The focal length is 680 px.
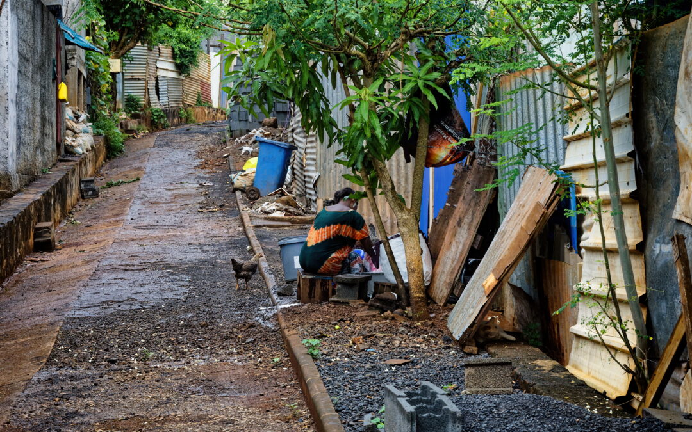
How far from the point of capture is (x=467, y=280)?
23.0ft

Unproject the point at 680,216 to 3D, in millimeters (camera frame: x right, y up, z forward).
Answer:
(1710, 0, 3467)

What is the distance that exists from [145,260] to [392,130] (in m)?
5.86

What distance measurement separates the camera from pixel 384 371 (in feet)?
16.9

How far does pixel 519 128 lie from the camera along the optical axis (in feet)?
15.1

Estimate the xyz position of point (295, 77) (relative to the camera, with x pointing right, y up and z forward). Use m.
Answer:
(-0.49, 1.35, 6.58)

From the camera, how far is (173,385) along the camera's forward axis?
563cm

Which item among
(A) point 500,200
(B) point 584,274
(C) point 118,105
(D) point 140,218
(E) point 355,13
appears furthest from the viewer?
(C) point 118,105

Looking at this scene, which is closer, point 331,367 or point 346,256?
point 331,367

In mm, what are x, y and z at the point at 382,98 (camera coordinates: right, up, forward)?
(303, 988, 5688)

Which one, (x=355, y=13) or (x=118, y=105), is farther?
(x=118, y=105)

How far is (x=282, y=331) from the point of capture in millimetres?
6855

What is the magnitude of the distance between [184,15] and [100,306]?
3782 millimetres

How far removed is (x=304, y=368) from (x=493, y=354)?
1.50 metres

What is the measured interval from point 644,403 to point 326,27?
395 centimetres

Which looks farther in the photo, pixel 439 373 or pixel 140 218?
pixel 140 218

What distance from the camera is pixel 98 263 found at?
10.7m

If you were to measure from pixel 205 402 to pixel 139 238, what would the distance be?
814 cm

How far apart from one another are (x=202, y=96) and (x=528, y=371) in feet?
129

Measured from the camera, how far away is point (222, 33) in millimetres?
31547

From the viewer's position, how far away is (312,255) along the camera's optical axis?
7535 millimetres

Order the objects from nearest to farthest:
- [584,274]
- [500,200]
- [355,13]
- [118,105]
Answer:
[584,274], [355,13], [500,200], [118,105]

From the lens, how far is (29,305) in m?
8.48
